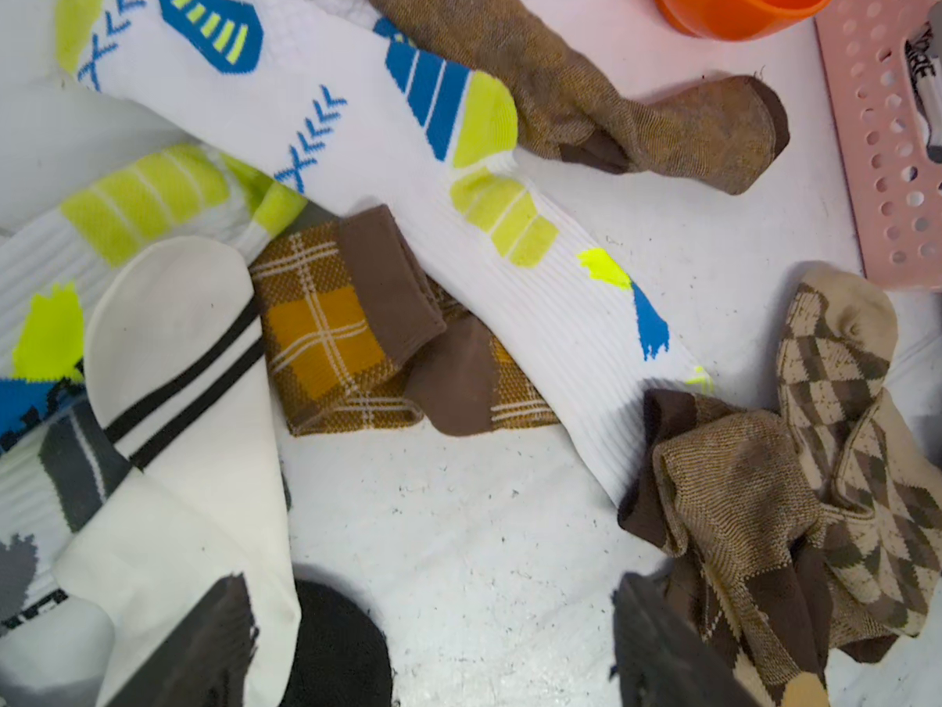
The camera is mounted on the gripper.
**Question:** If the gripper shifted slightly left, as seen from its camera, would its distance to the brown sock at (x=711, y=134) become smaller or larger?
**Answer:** Larger.

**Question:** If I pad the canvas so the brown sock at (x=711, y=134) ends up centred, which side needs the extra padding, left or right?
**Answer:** Right.

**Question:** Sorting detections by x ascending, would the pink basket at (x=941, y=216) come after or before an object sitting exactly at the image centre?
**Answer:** After.

